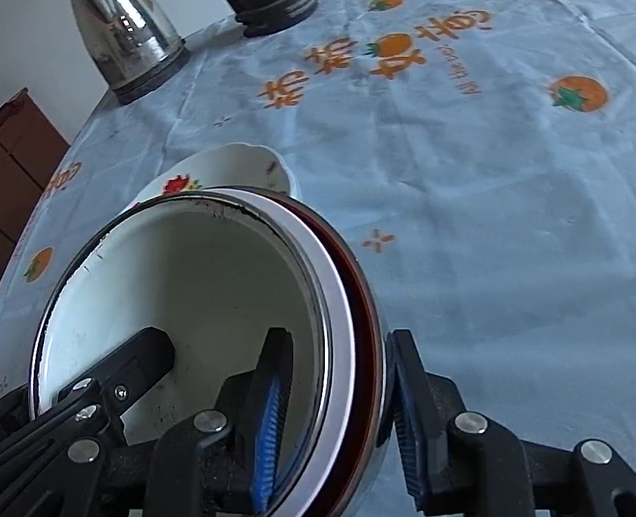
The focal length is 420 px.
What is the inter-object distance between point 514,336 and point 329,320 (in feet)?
0.497

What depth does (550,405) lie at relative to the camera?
17.7 cm

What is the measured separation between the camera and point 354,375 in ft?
0.293

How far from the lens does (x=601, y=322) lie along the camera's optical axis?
0.187m

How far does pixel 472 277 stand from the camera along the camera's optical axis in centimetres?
23.5

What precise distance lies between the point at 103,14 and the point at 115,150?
0.242m

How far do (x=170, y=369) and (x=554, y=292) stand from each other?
196mm

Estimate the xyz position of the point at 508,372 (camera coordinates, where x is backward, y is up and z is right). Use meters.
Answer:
(-0.195, -0.060, 0.096)

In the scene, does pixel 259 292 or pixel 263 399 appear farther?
pixel 259 292

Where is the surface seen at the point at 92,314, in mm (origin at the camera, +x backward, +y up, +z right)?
(-136, -21, -81)

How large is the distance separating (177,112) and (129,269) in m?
0.459

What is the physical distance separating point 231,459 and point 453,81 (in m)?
0.368

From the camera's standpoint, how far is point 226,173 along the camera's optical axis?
1.093 ft

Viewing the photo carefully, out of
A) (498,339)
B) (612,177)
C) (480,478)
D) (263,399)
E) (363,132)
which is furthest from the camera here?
(363,132)

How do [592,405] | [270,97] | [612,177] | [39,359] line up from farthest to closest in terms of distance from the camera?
[270,97]
[612,177]
[592,405]
[39,359]

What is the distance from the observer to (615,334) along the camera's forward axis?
7.08 inches

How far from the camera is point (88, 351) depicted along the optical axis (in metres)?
0.136

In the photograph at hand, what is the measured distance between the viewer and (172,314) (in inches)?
5.82

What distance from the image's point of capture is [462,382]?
0.665 feet

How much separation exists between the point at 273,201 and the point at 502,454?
85 mm

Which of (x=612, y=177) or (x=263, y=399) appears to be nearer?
(x=263, y=399)

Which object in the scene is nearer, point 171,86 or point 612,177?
point 612,177

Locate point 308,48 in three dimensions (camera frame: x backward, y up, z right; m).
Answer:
(-0.495, 0.268, -0.015)
